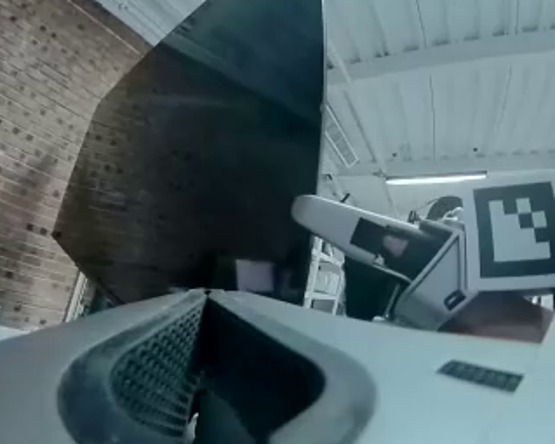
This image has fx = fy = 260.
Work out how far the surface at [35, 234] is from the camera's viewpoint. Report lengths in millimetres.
About 1024 mm.

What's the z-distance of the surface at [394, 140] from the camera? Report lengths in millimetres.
About 2910 mm.

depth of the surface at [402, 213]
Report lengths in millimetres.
About 5043 mm.

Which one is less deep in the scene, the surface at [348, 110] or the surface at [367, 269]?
The surface at [367, 269].

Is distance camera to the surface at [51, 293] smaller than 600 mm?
No.

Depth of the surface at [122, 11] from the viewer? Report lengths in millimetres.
About 1184 mm.

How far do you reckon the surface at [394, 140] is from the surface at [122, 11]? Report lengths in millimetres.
About 2942 mm.

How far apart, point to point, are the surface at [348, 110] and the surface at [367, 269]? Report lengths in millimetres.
About 2701 mm.

